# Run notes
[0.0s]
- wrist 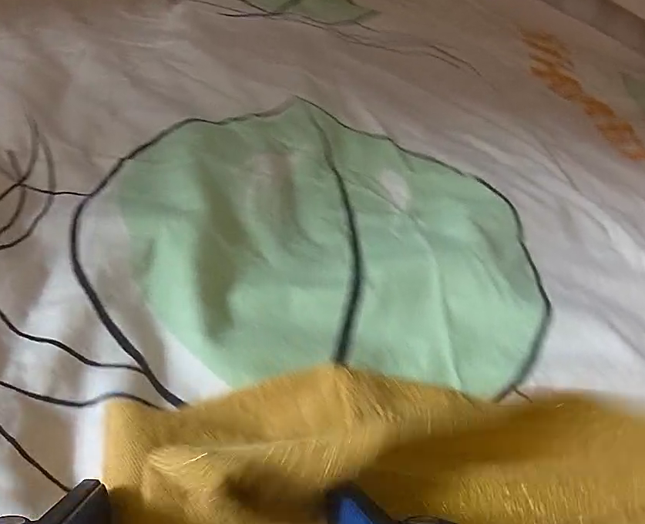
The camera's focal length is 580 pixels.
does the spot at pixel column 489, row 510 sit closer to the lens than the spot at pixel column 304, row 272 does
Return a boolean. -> true
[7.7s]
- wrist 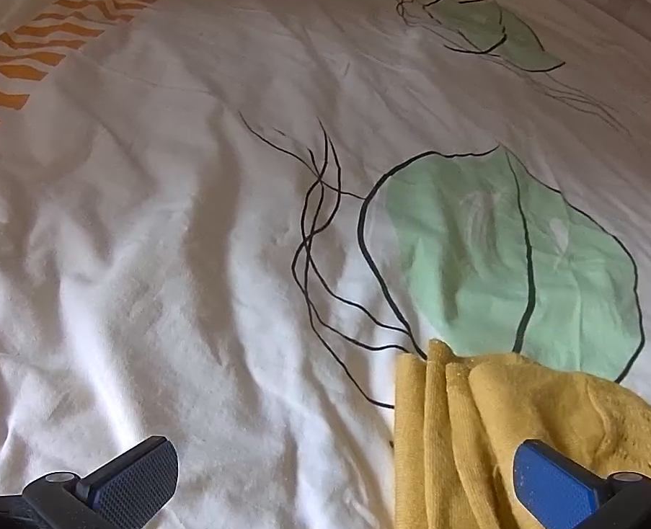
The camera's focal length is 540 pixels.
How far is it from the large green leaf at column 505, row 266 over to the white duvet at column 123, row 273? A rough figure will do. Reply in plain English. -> The distance is about 10 inches.
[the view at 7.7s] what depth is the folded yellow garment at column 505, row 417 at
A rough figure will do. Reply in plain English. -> Around 10 inches.
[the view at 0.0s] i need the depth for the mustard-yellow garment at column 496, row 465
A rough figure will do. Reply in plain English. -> Depth: 6 inches.
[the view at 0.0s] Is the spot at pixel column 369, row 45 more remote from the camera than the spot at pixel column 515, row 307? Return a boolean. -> true
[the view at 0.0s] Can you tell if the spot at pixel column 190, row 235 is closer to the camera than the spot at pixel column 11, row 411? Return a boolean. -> false
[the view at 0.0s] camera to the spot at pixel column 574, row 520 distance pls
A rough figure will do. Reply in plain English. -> Close to 6 inches.
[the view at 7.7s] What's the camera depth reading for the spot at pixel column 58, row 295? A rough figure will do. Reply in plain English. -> Somewhere near 9 inches.
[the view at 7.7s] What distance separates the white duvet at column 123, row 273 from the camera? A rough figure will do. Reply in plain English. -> That's 10 inches.
